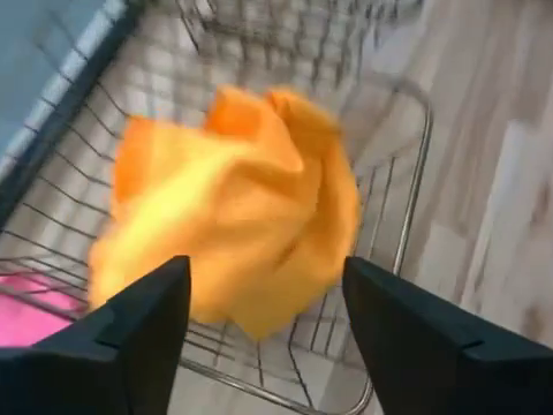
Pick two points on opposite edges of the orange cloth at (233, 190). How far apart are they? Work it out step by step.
Actual size ≈ 15.9 cm
Edges: (207, 322), (252, 96)
Size in the image = √((252 - 207)² + (322 - 96)²) = 230 px
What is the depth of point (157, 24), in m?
0.409
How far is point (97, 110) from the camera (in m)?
0.376
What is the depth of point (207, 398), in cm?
30.7
